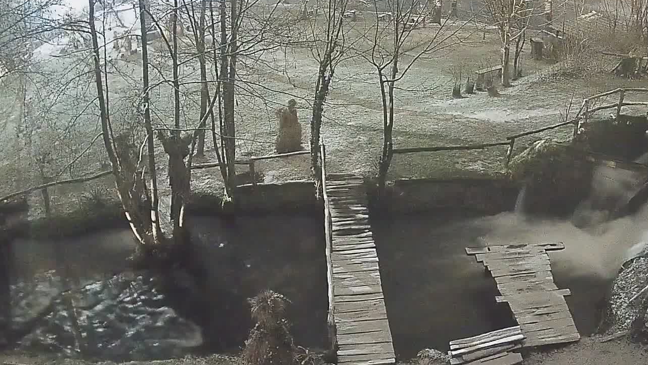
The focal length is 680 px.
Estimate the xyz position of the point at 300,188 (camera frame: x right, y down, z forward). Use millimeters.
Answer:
(-519, 140, 15364)

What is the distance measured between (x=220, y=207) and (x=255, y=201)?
2.58ft

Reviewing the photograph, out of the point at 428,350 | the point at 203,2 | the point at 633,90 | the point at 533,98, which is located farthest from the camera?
the point at 533,98

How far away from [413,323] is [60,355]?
5.80 metres

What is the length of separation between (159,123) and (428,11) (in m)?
10.4

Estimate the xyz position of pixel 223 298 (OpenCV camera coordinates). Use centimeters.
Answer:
(-183, 214, 1250)

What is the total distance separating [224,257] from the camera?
13758mm

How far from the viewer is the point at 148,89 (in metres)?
12.6

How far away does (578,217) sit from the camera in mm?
14252

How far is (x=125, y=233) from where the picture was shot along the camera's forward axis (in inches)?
577

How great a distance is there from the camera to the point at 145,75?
1245 cm

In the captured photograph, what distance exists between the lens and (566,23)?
25051 mm

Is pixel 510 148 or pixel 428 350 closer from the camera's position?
pixel 428 350

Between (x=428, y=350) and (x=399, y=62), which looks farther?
(x=399, y=62)

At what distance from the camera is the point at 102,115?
12706 millimetres

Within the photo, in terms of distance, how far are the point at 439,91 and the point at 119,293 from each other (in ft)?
41.6

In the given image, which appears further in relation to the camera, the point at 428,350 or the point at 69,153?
the point at 69,153

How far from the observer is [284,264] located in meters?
13.4

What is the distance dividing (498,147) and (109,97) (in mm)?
9390

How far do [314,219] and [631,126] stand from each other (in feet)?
27.3

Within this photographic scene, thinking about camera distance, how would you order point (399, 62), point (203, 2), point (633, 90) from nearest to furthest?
point (203, 2), point (633, 90), point (399, 62)

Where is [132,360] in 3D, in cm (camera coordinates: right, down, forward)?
(-309, 288, 1106)

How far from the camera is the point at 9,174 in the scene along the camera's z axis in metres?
15.5
